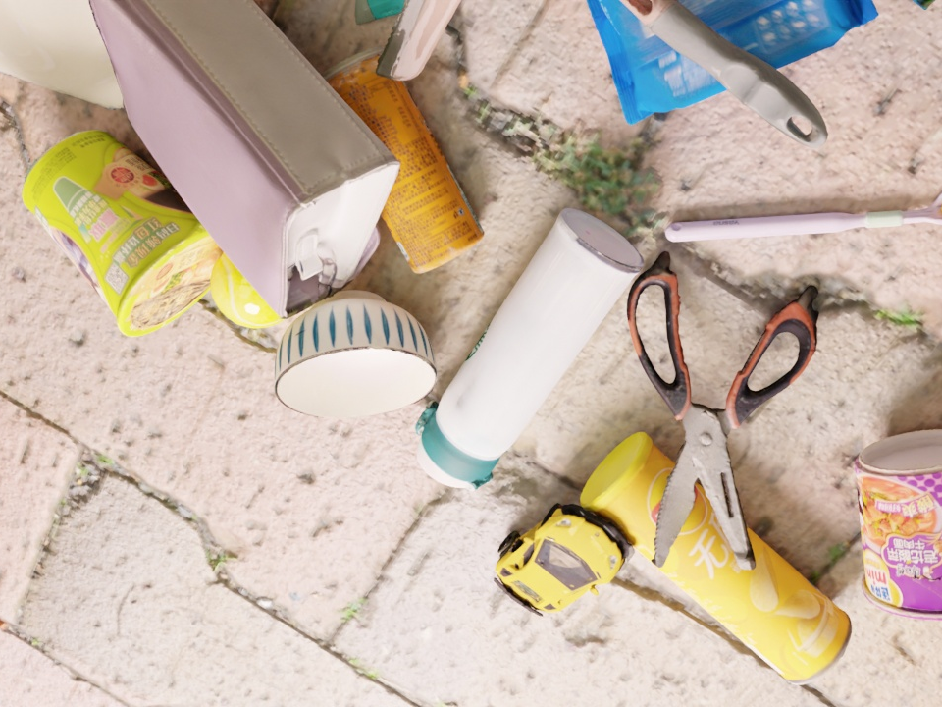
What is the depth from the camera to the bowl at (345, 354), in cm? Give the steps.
Edges: (276, 357), (434, 357)
True span across the view ~ 11.6 cm
Span in the image = 434 - 276 = 158 px
Focal length ~ 900 px
Depth = focal length * true span / span in the image = 900 * 11.6 / 158 = 66.1 cm
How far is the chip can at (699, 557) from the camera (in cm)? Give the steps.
Edges: (603, 459), (832, 665)
True span across the view ~ 22.9 cm
Span in the image = sqrt((832 - 603)**2 + (665 - 459)**2) = 308 px
Depth = focal length * true span / span in the image = 900 * 22.9 / 308 = 66.9 cm
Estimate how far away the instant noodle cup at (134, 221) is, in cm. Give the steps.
Edges: (58, 142), (187, 309)
True span across the view ~ 15.4 cm
Span in the image = sqrt((187 - 58)**2 + (309 - 142)**2) = 211 px
Depth = focal length * true span / span in the image = 900 * 15.4 / 211 = 65.7 cm
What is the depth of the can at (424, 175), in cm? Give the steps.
Edges: (345, 60), (451, 261)
True span across the view ~ 15.5 cm
Span in the image = sqrt((451 - 345)**2 + (261 - 60)**2) = 227 px
Depth = focal length * true span / span in the image = 900 * 15.5 / 227 = 61.5 cm
